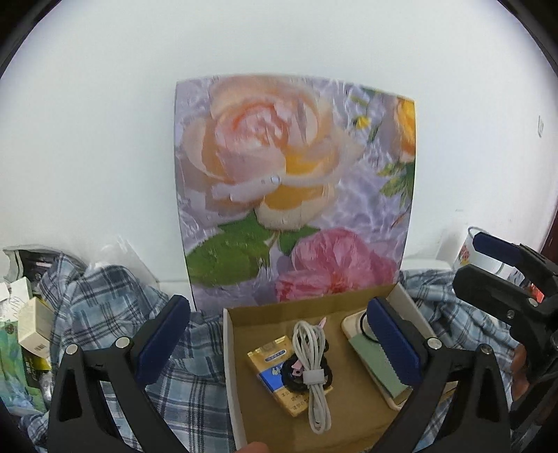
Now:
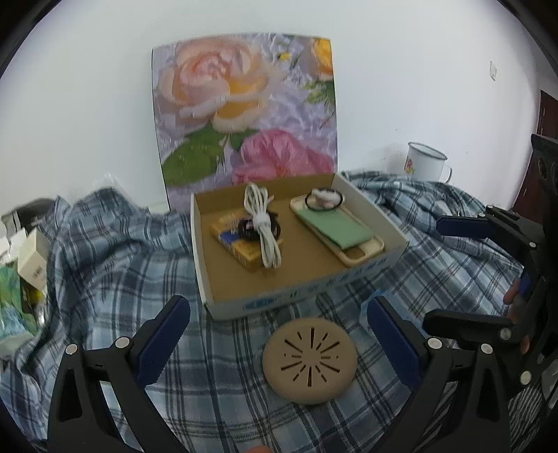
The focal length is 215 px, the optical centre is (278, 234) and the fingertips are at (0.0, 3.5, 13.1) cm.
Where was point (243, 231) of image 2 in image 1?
[288, 377]
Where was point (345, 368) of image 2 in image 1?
out of view
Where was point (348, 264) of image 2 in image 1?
[396, 410]
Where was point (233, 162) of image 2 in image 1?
[280, 267]
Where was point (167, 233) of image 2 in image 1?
[192, 355]
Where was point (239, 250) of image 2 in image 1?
[282, 400]
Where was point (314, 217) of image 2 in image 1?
[368, 349]
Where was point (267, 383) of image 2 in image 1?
out of view
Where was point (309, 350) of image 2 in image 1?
out of view
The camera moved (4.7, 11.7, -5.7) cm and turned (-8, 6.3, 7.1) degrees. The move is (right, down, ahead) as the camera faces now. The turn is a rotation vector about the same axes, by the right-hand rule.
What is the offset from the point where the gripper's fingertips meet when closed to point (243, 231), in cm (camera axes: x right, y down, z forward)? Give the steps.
Match in image 1: (288, 377)
Lens distortion: too large to triangulate
Depth by eye ≈ 25.1 cm
Right of the camera = (x − centre x) × depth / focal length = (243 − 278) × 25.1 / 215 = -4.1 cm
Down from the camera = (y − centre y) × depth / focal length = (231 − 234) × 25.1 / 215 = -0.4 cm
From the fingertips = (right, down, depth) − fingertips = (-4.1, -0.4, 25.1) − (0.0, 3.5, 13.1) = (-4.1, -3.9, 12.0) cm
Between the fingers? no
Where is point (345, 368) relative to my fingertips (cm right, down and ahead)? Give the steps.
Match in image 1: out of view, so can't triangulate
Depth by eye ≈ 14.4 cm
Right of the camera ≈ 5.4 cm
Down from the camera ≈ 10.9 cm
From the fingertips = (right, down, depth) − fingertips = (5.4, 10.9, 14.4) − (0.0, 3.5, 13.1) = (5.4, 7.4, 1.3) cm
Between the fingers? no
